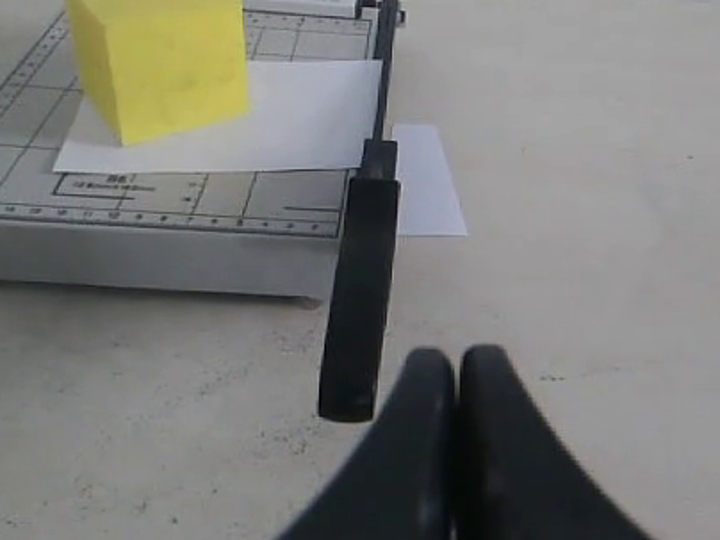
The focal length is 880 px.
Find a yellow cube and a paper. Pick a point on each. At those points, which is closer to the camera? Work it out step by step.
Yellow cube: at (154, 20), depth ≈ 37.4 cm
Paper: at (309, 122), depth ≈ 42.9 cm
Compare the depths: 37.4 < 42.9
Closer: yellow cube
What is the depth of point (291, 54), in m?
0.48
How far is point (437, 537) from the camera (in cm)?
7.6
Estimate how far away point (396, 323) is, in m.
0.38
